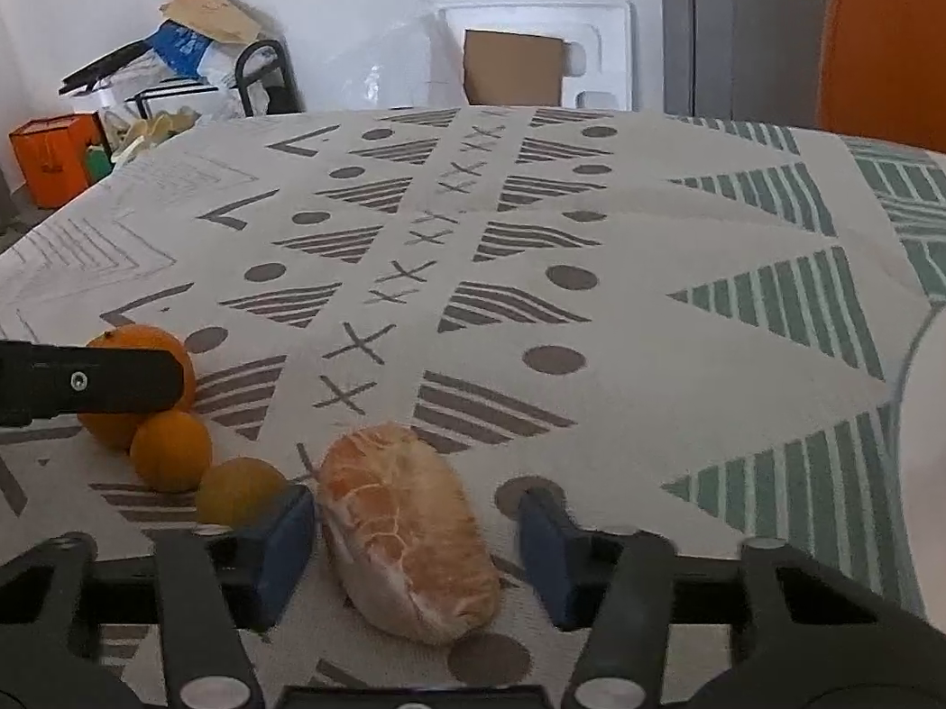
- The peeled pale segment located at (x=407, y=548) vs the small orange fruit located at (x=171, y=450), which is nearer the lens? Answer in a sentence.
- In the comparison between the peeled pale segment located at (x=407, y=548) and the small orange fruit located at (x=171, y=450), the closer to the camera is the peeled pale segment.
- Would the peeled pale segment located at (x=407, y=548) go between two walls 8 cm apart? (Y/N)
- Y.
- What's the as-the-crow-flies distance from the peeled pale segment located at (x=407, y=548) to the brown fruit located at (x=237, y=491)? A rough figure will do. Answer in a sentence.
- The direct distance between the peeled pale segment located at (x=407, y=548) and the brown fruit located at (x=237, y=491) works out to 5 cm.
